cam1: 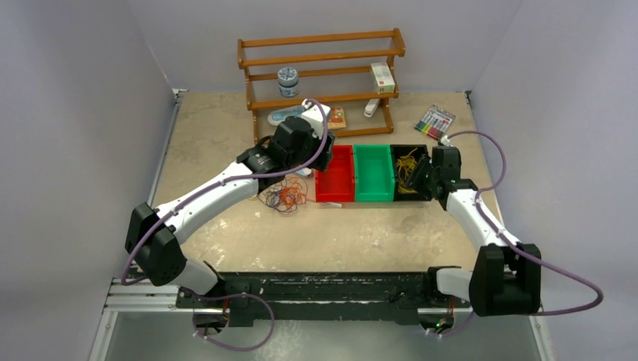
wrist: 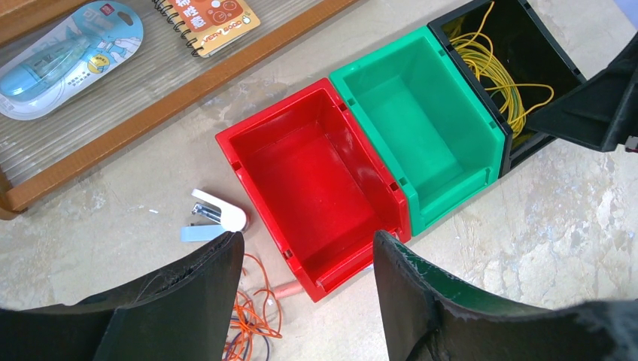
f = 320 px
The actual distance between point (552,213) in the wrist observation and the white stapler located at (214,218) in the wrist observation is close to 40cm.
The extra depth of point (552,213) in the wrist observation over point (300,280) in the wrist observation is 11cm.
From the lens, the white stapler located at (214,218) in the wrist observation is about 34cm away.
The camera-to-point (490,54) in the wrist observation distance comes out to 41cm.
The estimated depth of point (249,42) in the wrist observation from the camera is 39cm.
